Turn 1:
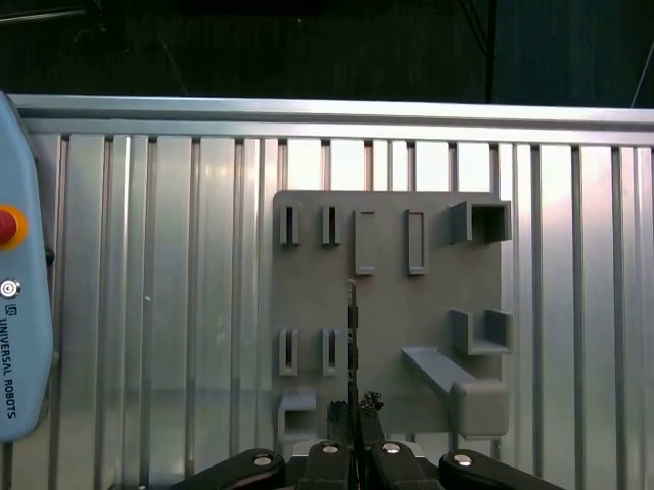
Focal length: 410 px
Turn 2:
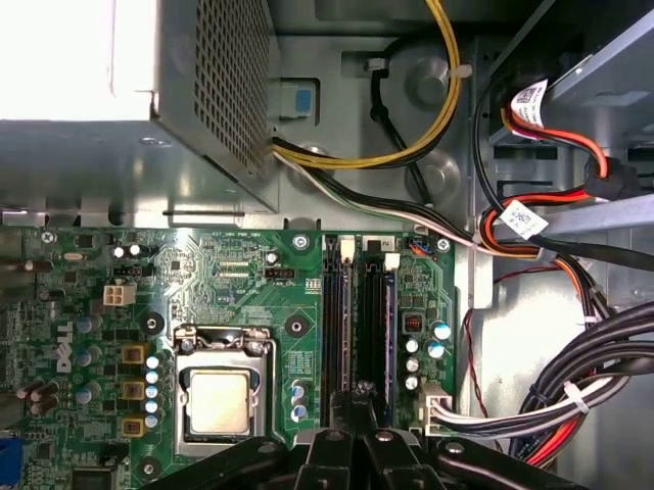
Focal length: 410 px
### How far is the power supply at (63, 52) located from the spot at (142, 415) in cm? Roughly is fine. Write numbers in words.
nineteen centimetres

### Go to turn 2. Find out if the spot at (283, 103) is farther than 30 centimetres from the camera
no

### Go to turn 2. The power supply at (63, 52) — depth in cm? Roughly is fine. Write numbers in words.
seven centimetres

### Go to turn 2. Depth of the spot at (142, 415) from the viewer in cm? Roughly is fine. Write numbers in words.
twenty centimetres

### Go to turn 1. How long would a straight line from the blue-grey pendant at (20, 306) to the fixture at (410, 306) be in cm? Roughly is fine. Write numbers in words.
thirty-two centimetres

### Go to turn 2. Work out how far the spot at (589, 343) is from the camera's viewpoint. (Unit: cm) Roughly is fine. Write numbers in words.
fifteen centimetres

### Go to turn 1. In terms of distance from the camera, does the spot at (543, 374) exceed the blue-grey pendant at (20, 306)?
yes

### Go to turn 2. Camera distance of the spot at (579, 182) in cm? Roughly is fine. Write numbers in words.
twenty-one centimetres

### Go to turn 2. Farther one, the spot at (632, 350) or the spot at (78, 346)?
the spot at (78, 346)

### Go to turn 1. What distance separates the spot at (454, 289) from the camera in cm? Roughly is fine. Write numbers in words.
thirty-six centimetres

